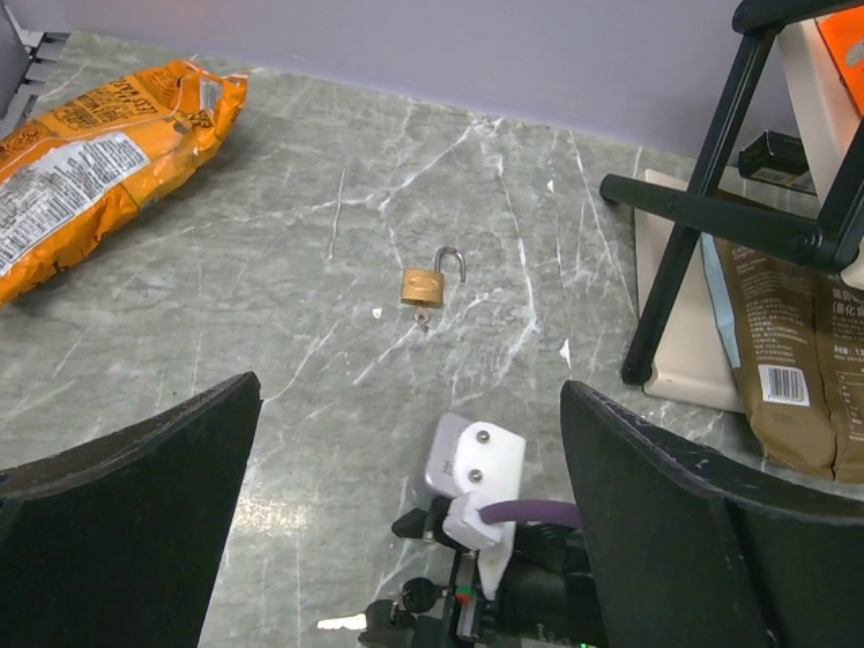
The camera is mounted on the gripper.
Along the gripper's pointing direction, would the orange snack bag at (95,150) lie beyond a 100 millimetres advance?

Yes

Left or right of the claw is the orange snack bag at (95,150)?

The answer is left.

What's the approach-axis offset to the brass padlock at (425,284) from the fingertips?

That'd be 9.9 inches.

